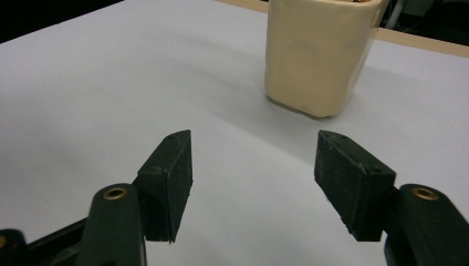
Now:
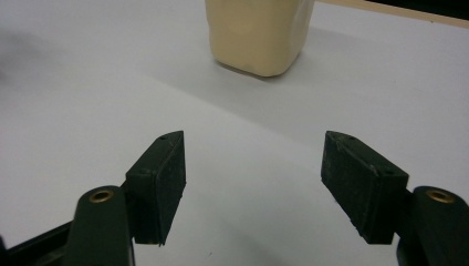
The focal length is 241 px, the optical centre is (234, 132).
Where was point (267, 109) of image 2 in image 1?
hidden
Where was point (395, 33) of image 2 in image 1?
[447, 73]
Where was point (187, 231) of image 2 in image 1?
out of view
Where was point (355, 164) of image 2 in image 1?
on the gripper
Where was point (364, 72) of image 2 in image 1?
[418, 115]
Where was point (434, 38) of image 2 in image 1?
out of view
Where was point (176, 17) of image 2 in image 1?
[225, 48]
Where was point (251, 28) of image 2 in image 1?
[312, 74]
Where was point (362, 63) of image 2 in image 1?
[414, 105]
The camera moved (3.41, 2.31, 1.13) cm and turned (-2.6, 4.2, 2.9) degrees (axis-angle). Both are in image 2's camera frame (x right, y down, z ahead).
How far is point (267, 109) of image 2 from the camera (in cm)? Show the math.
Match in image 1: hidden, so can't triangulate
Depth ≈ 20.7 cm
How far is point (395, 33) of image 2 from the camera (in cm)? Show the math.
Match in image 1: (447, 73)
Lens distortion: small
Without the rotation = (447, 73) rotated by (2.6, -4.2, -2.9) degrees = (417, 55)
Parallax in x = 417 - 395 = 22 px
Pixels from centre = 417 - 234 = 183 px
Depth = (focal length * move right - pixels from centre * move ahead) / parallax = (241 * 3.41 - 183 * 1.13) / 22 = (821.81 - 206.79) / 22 = 615.02 / 22 = 28.0 cm
